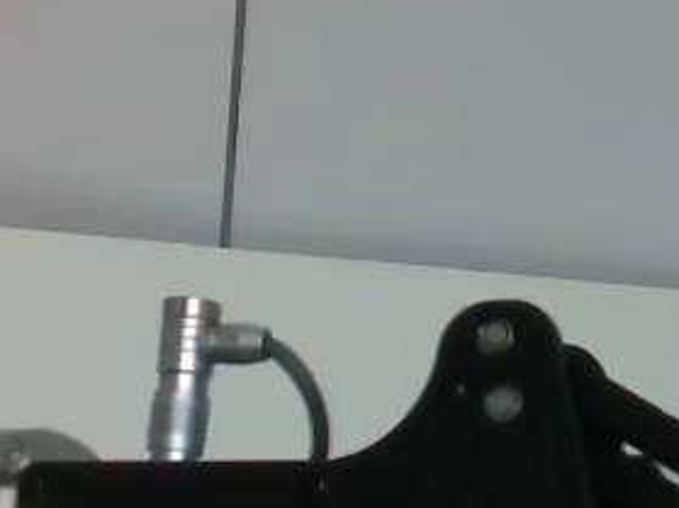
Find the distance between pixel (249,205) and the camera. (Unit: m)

Measured from the camera, pixel (249,205) is 0.703 meters away.

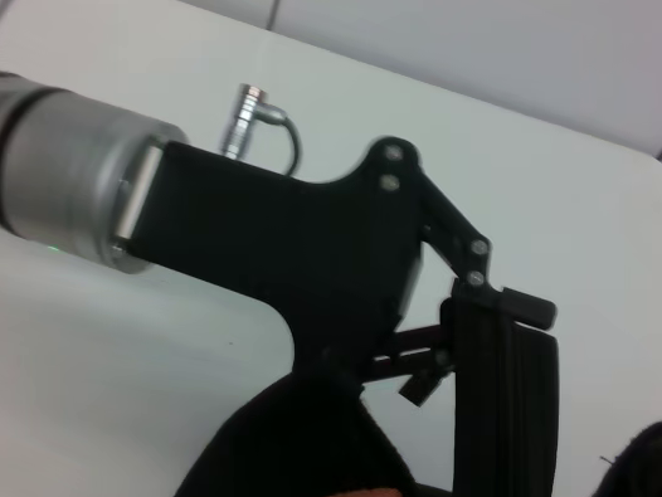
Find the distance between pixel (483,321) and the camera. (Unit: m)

Measured from the camera, pixel (483,321) is 0.224 meters away.

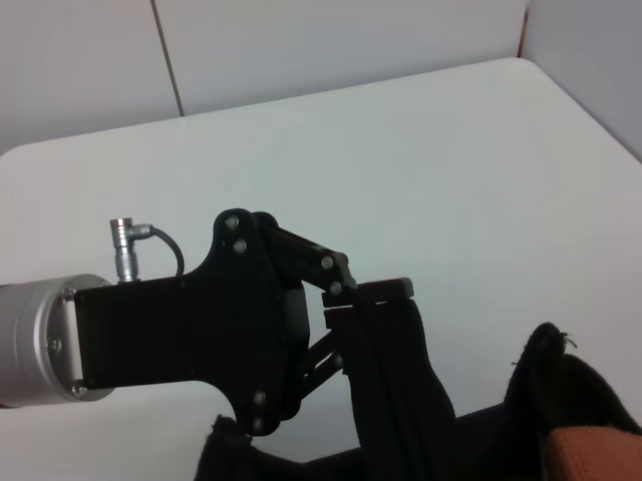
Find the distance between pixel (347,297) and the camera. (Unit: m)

Measured from the camera, pixel (347,297) is 0.213 meters away.

